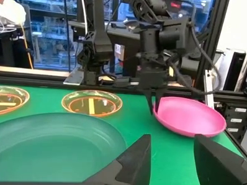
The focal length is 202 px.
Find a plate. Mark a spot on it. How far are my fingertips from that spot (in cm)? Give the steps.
Where the fingertips would meet: at (171, 142), depth: about 11.0 cm
Plate: at (188, 118), depth: about 56.2 cm
Ahead = object depth - fingertip depth = 56.2 - 11.0 = 45.2 cm
Right of the fingertips: about 9.0 cm
Down from the fingertips: about 1.2 cm
Straight-line distance = sqrt(ahead^2 + right^2 + down^2) = sqrt(45.2^2 + 9.0^2 + 1.2^2) = 46.1 cm
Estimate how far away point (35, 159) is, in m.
0.31
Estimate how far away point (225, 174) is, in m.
0.07
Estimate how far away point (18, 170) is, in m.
0.28
